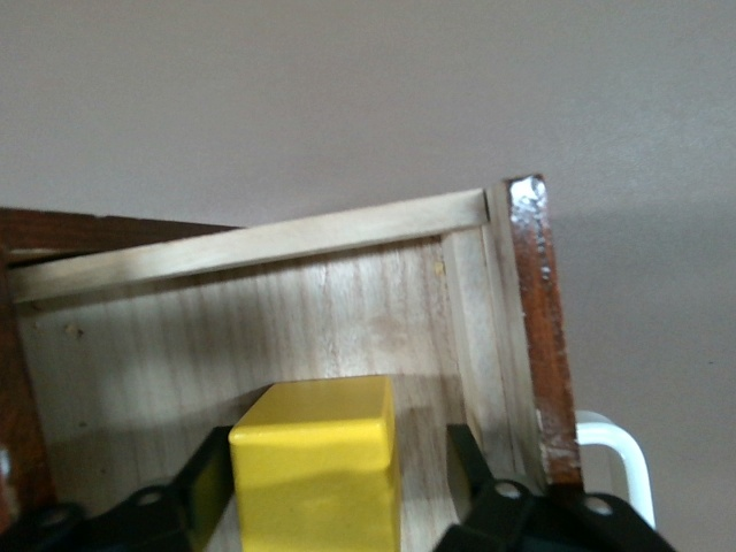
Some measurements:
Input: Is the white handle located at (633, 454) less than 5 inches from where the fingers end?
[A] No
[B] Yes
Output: B
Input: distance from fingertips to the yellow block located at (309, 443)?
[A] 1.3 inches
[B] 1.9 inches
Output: A
